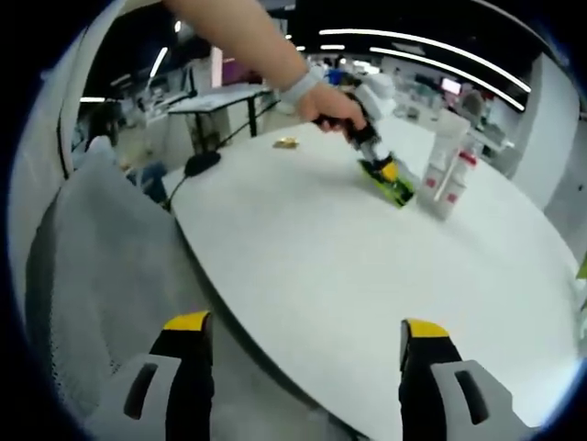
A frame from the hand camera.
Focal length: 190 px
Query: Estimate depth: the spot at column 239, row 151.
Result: 45.8cm.
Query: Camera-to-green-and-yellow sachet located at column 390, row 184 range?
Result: 33.6cm.
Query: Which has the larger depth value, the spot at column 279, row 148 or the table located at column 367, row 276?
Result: The spot at column 279, row 148.
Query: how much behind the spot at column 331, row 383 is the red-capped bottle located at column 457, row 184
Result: 10.5cm.
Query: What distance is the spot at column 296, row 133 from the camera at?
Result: 54.5cm.
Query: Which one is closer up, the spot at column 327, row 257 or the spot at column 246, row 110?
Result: The spot at column 327, row 257.
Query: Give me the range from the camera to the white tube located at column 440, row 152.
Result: 26.1cm.
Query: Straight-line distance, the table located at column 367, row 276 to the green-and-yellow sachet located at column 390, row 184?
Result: 20.1cm.
